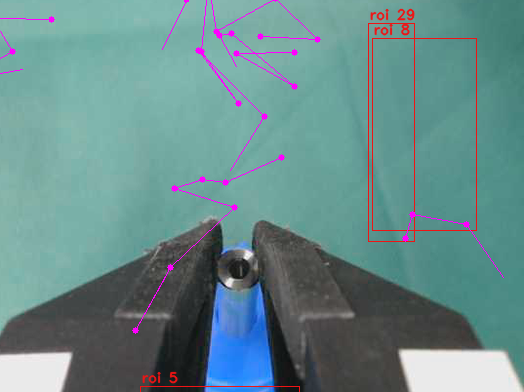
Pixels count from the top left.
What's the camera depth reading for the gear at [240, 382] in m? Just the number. 0.204
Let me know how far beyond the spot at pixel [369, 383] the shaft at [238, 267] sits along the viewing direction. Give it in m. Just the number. 0.081
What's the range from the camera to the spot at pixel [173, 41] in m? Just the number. 0.325
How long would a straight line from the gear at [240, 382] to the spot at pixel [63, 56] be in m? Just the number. 0.195
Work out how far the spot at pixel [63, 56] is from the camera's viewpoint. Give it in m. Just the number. 0.316
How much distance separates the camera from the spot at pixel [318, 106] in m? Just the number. 0.312
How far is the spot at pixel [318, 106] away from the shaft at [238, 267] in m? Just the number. 0.173
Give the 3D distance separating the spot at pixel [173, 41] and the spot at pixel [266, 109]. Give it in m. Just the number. 0.062
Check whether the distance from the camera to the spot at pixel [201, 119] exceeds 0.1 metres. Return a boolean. true
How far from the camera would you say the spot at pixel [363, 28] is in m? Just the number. 0.337
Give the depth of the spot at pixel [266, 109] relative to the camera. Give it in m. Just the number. 0.309
